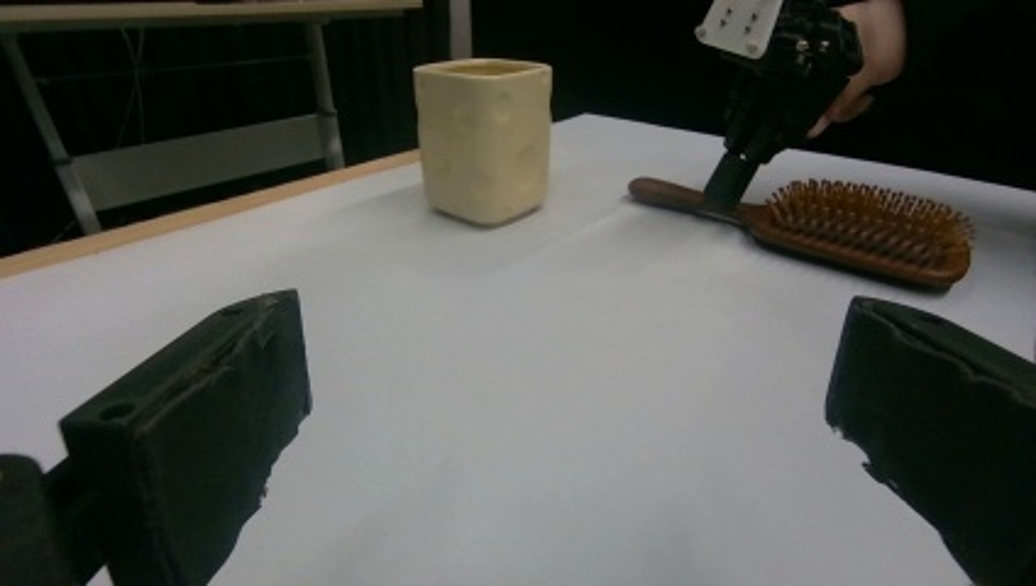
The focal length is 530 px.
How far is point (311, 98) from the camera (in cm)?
197.0
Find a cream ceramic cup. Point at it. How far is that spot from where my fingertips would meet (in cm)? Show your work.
Where the fingertips would meet: pixel (563, 328), depth ≈ 11.4 cm
Cream ceramic cup: pixel (485, 96), depth ≈ 35.1 cm
Ahead = object depth - fingertip depth = 35.1 - 11.4 = 23.7 cm
Right of the fingertips ≈ -3.2 cm
Down from the fingertips ≈ -13.8 cm
Total distance = √(ahead² + right² + down²) = √(23.7² + (-3.2)² + (-13.8)²) = 27.6 cm
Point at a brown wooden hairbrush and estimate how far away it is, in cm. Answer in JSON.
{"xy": [883, 233], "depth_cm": 34.1}
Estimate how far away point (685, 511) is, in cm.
18.9
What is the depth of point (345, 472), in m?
0.203
